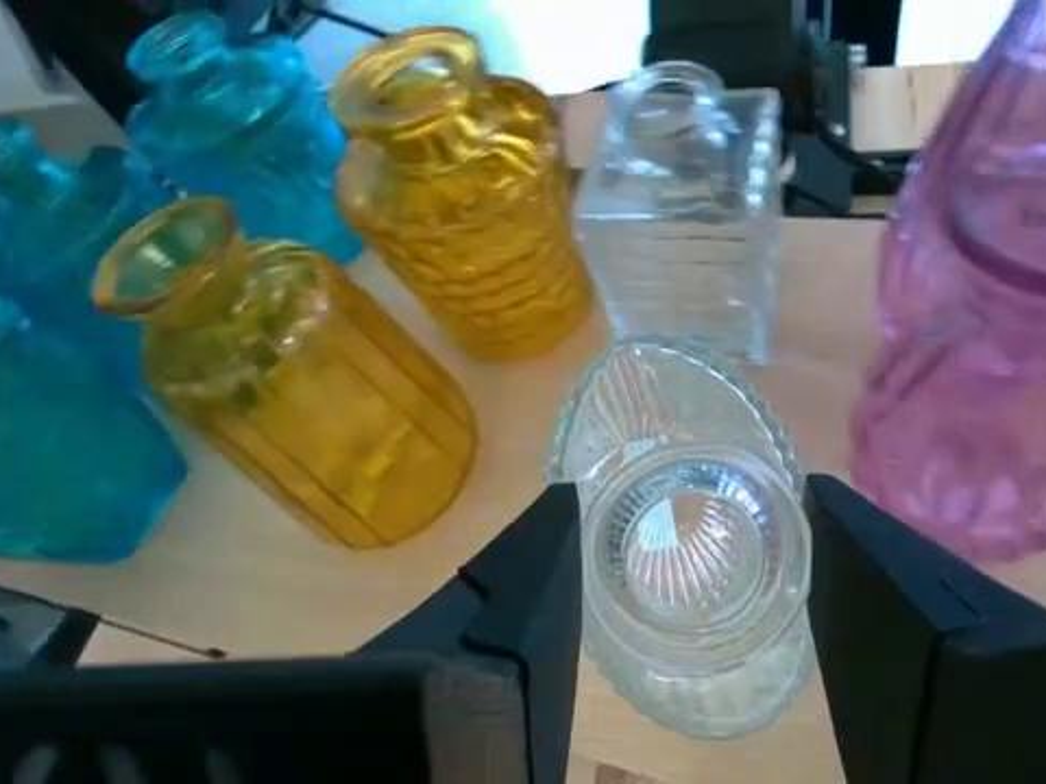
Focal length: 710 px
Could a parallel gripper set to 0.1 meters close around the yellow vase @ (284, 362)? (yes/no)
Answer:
Yes.
